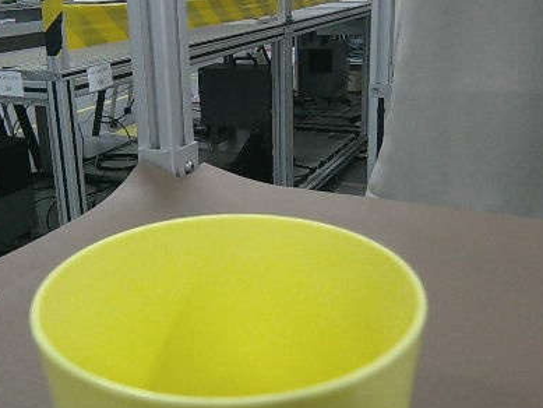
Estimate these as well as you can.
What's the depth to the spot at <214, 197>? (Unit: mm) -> About 437 mm.
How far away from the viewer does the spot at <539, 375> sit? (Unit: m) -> About 0.258 m.
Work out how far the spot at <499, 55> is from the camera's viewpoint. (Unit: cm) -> About 94.2 cm.
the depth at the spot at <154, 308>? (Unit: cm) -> About 16.8 cm.
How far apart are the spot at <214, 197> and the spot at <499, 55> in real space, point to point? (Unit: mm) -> About 656 mm.
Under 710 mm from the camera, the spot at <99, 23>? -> Nope.
